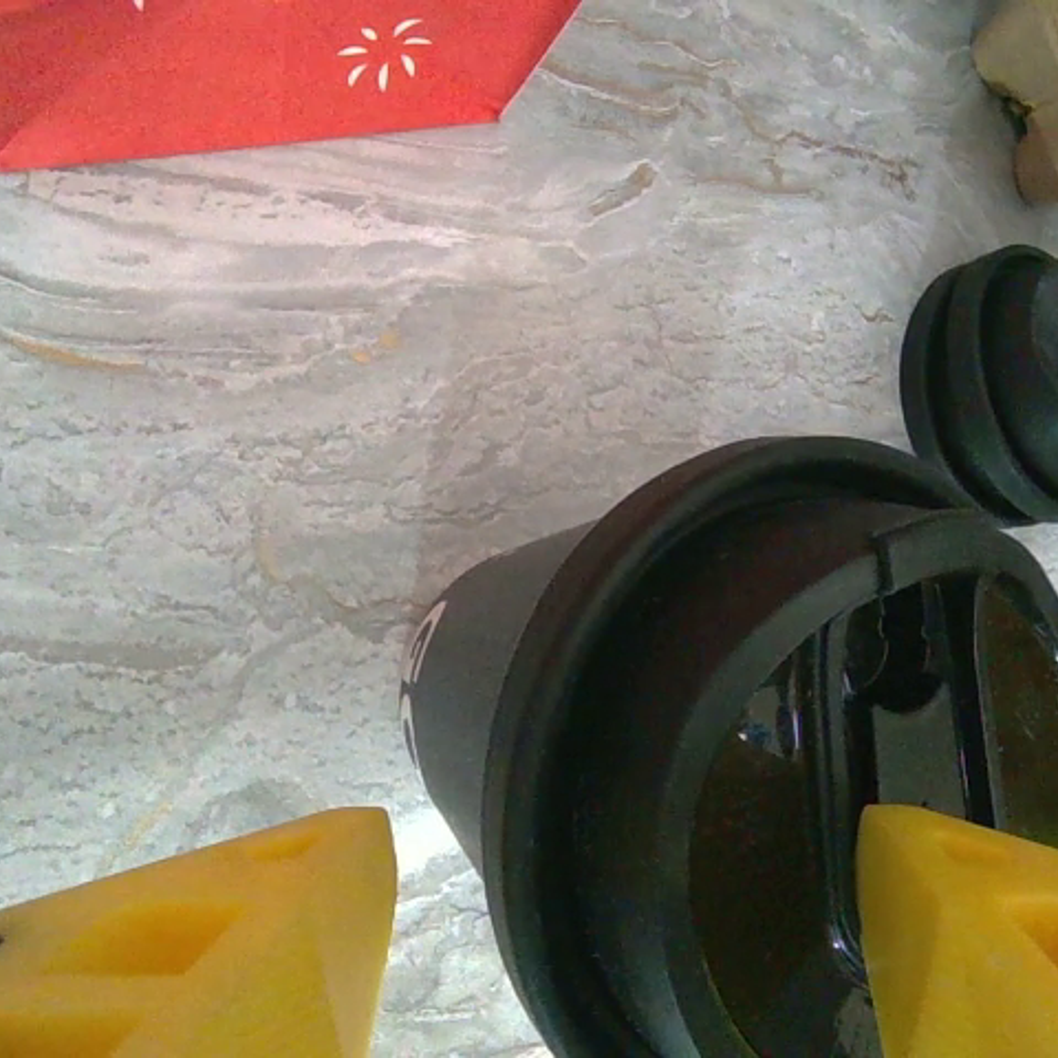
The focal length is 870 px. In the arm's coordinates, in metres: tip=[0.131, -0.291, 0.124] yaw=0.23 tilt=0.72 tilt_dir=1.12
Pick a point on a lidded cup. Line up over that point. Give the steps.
Lidded cup: pixel (644, 706)
Where the gripper would land: (622, 855)
Error right in the picture ≈ -0.002 m
Error up in the picture ≈ 0.017 m
Picture right, in the arm's axes = (cos(yaw), sin(yaw)) = (cos(0.23), sin(0.23)) = (0.974, 0.228)
Picture up, in the arm's axes = (-sin(yaw), cos(yaw)) = (-0.228, 0.974)
Move = error right * picture right + error up * picture up = -0.002 * (0.974, 0.228) + 0.017 * (-0.228, 0.974) = (-0.006, 0.016) m
Goal = tip + move = (0.131, -0.291) + (-0.006, 0.016) = (0.125, -0.275) m
Length of the move = sqrt((-0.006)^2 + 0.016^2) = 0.017 m
Lined up before the move (within 0.02 m)? 0.017 < 0.02, so yes
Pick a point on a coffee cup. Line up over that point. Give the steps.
Coffee cup: pixel (776, 728)
Where the gripper would land: (622, 855)
Error right in the picture ≈ 0.011 m
Error up in the picture ≈ 0.014 m
Picture right, in the arm's axes = (cos(yaw), sin(yaw)) = (cos(0.23), sin(0.23)) = (0.974, 0.228)
Picture up, in the arm's axes = (-sin(yaw), cos(yaw)) = (-0.228, 0.974)
Move = error right * picture right + error up * picture up = 0.011 * (0.974, 0.228) + 0.014 * (-0.228, 0.974) = (0.008, 0.016) m
Goal = tip + move = (0.131, -0.291) + (0.008, 0.016) = (0.139, -0.275) m
Length of the move = sqrt(0.008^2 + 0.016^2) = 0.018 m
Lined up before the move (within 0.02 m)? 0.018 < 0.02, so yes
